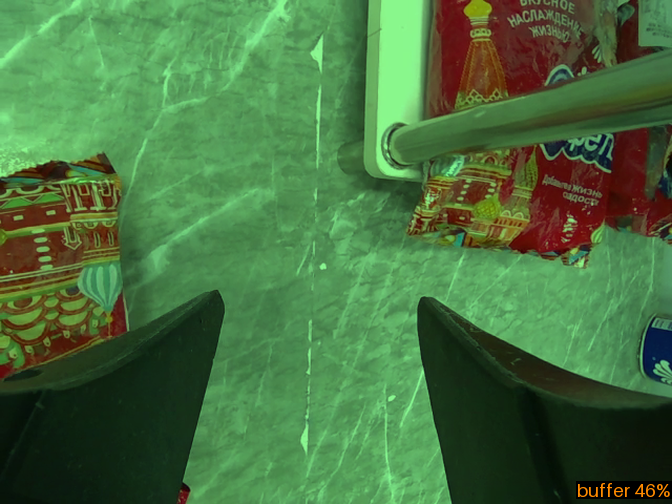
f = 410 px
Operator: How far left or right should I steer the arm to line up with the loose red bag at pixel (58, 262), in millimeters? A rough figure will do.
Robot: 122 to the left
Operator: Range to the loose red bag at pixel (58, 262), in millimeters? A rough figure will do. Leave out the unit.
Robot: 188
